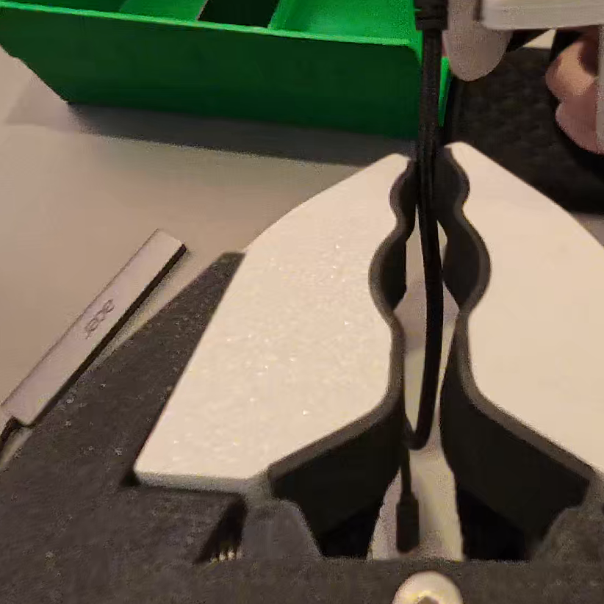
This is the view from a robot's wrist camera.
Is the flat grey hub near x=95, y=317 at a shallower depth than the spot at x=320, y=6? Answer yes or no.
yes

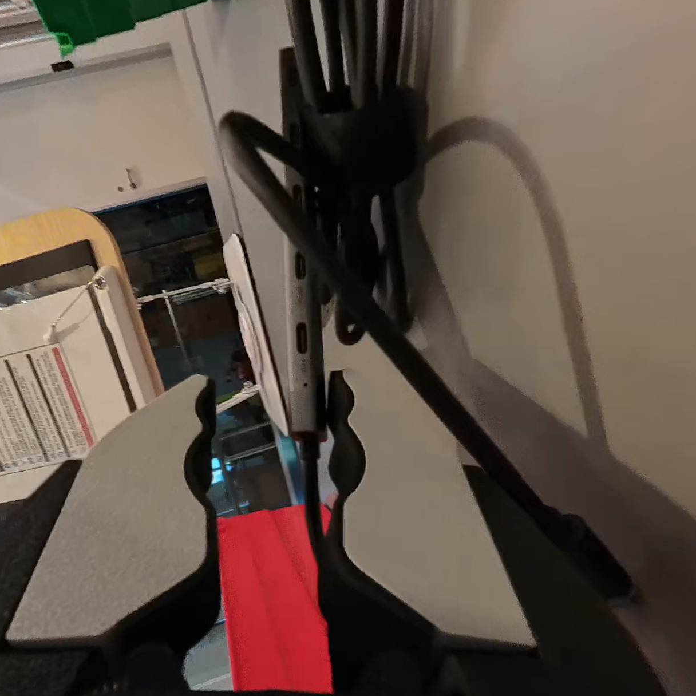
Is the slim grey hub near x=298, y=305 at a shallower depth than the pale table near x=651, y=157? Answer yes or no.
no

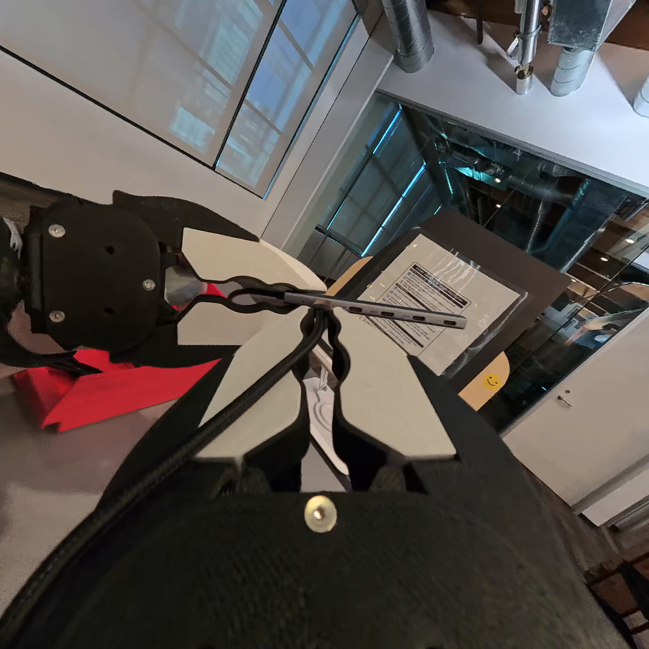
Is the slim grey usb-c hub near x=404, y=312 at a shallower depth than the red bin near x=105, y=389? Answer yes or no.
yes

